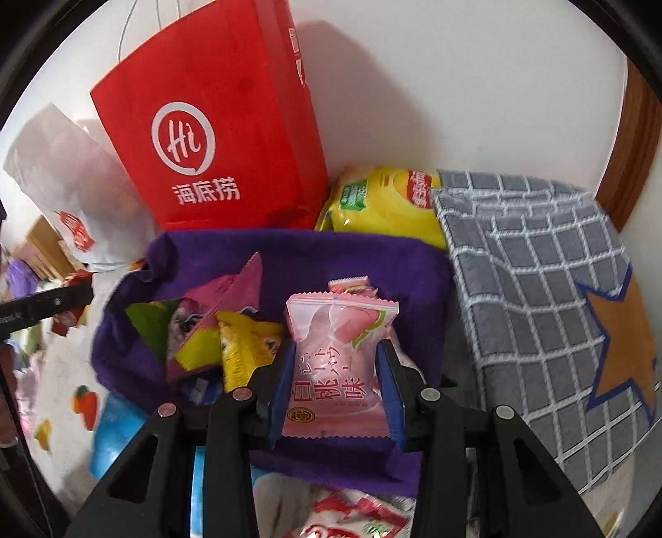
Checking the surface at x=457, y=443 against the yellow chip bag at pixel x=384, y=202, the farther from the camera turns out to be the yellow chip bag at pixel x=384, y=202.
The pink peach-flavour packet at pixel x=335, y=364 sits 107 millimetres from the camera.
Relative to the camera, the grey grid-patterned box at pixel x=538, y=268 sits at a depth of 194 millimetres.
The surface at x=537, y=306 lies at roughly 174 millimetres from the camera.
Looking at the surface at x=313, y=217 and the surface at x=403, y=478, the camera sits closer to the surface at x=403, y=478.
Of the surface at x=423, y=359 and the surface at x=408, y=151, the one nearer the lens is the surface at x=423, y=359.
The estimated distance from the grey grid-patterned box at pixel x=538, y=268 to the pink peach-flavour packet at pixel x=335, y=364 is 224 millimetres.
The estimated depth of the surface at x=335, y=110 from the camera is 262 millimetres.
